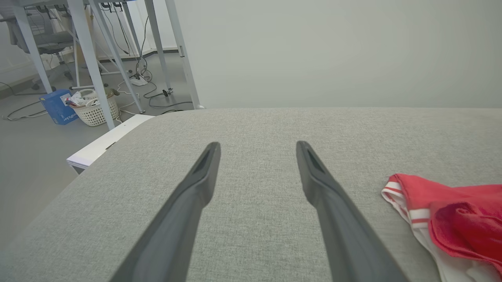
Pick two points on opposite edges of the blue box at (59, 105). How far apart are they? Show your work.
True span: about 22.8 cm
Opposite edges: (53, 91), (68, 122)
Span in pixels = sqrt((68 - 53)^2 + (122 - 91)^2) = 34 px
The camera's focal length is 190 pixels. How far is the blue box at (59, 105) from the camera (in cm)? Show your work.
Depth = focal length * true span / span in pixels = 190 * 22.8 / 34 = 127.4 cm
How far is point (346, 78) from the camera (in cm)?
57.4
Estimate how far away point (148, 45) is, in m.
2.711
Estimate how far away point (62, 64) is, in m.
2.089
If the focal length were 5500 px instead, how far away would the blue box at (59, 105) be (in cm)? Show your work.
Depth = focal length * true span / span in pixels = 5500 * 22.8 / 34 = 3688.2 cm
